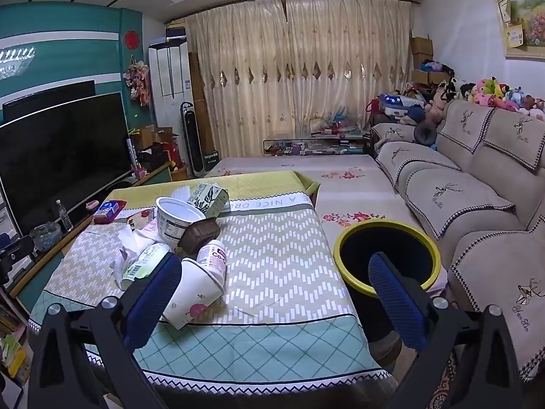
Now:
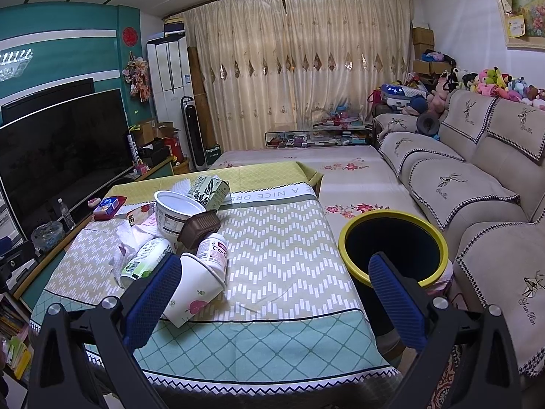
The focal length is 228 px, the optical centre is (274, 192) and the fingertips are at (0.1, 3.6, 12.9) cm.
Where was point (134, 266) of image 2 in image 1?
[135, 269]
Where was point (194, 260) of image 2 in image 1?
[195, 265]
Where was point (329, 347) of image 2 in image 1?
[322, 350]
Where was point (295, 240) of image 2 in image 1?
[292, 248]
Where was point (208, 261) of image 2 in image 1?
[208, 267]
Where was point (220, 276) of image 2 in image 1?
[219, 280]
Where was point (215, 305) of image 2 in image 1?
[214, 309]
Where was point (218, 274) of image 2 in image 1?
[218, 279]
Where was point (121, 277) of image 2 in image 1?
[122, 280]
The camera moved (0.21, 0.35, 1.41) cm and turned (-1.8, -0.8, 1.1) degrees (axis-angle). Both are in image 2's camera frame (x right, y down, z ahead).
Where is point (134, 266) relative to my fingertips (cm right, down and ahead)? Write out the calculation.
Match in image 1: (135, 269)
Lens distortion: too large to triangulate
Depth ≈ 26.8 cm
Right of the camera ≈ -20.1 cm
Down from the camera ≈ 10.5 cm
From the fingertips = (right, down, depth) - fingertips = (-20.1, 10.5, 26.8) - (0.1, 3.6, 12.9) = (-20.2, 6.9, 13.9) cm
Between the fingers? no
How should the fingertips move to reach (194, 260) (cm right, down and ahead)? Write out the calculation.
Match in image 1: (195, 265)
Lens distortion: small
Corrected for the turn = (195, 265) rotated by (1.8, 0.8, -1.1) degrees = (201, 258)
Shift in x = 201 - 194 = 7 px, too small to triangulate
Depth ≈ 26.7 cm
Right of the camera ≈ -10.1 cm
Down from the camera ≈ 8.5 cm
From the fingertips = (right, down, depth) - fingertips = (-10.1, 8.5, 26.7) - (0.1, 3.6, 12.9) = (-10.2, 4.9, 13.8) cm
Between the fingers? no
